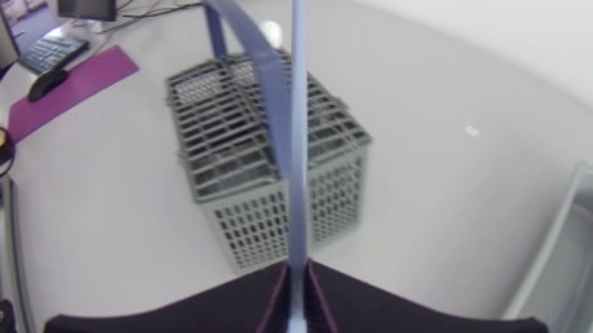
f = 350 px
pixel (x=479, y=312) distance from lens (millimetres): 276
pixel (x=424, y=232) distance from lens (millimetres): 348
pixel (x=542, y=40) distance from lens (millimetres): 515
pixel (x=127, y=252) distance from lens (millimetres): 361
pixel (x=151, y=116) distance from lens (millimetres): 551
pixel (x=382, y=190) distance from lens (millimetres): 395
